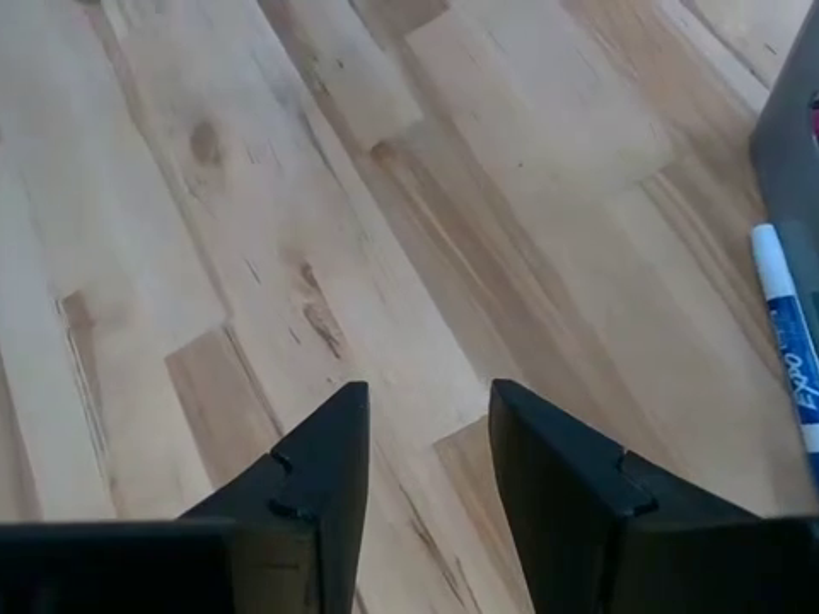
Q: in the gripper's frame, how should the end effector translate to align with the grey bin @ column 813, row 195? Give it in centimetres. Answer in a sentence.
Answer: Lining the jaws up with the grey bin requires a translation of 14.7 centimetres right and 2.4 centimetres up.
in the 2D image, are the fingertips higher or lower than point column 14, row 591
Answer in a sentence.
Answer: In the 2D image, the fingertips appear higher than point column 14, row 591.
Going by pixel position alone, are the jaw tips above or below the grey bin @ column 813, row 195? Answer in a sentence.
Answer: The jaw tips appear below the grey bin @ column 813, row 195 in the shot.
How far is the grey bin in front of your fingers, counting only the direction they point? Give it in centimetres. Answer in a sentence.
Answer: The forward distance from the fingertips along the gripper's pointing direction to the grey bin is 10.6 centimetres.
